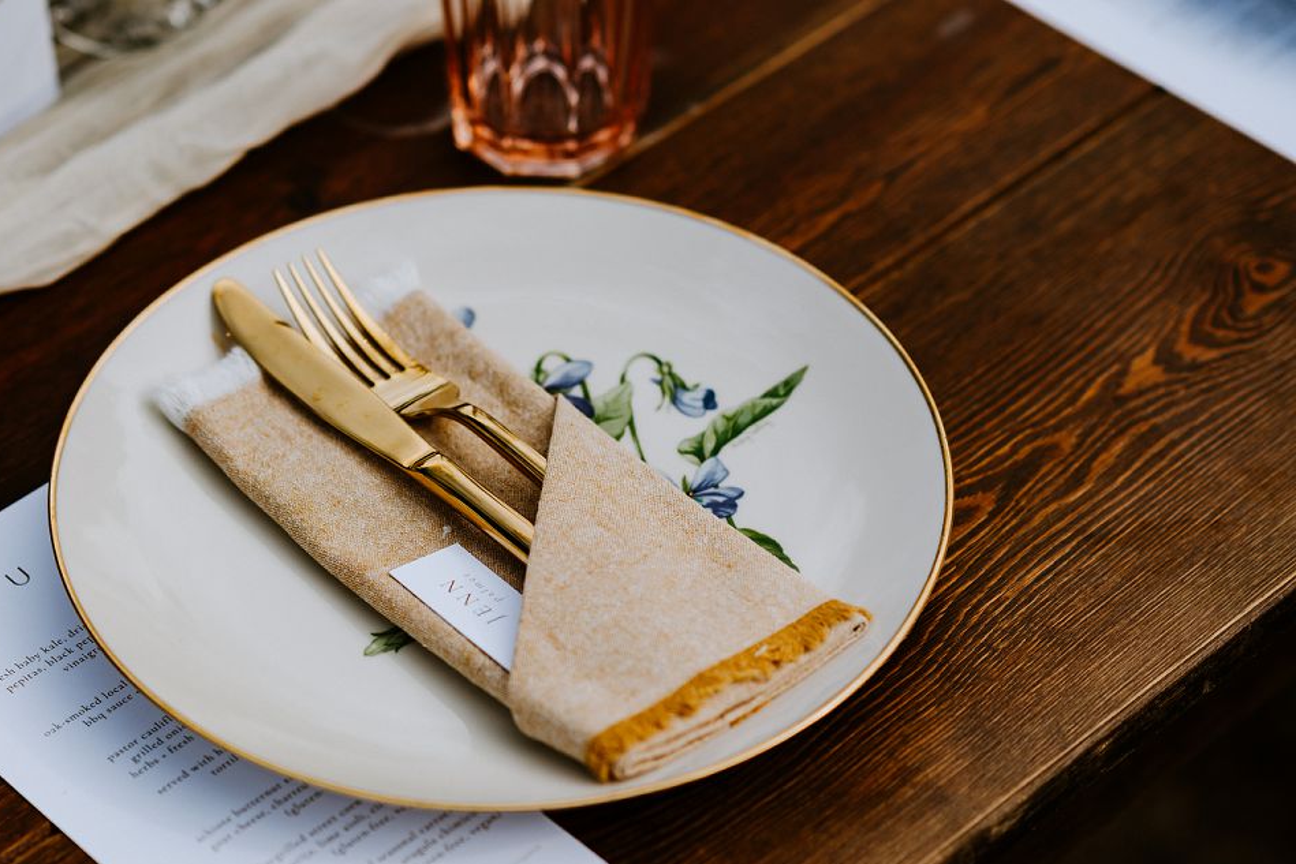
Prompt: the spot at <306, 89> or the folded napkin at <576, 572> nearer to camera
Response: folded napkin at <576, 572>

Prompt: Is the spot at <1100, 306> in front of the spot at <82, 25>, as seen from the camera? Answer yes or no.
Response: yes

Prompt: Please tell me the depth of the gold fork as seen from the camera. Measure in mm. A rough figure will do. Leave out the unit.
Response: 761

Prompt: What depth does the camera see the spot at <768, 842> at? Measure in mm. A rough figure will do. Leave out the unit.
Response: 670

Prompt: depth of the gold knife
Measure in mm. A rough figure will do. Leave out the unit.
Response: 736

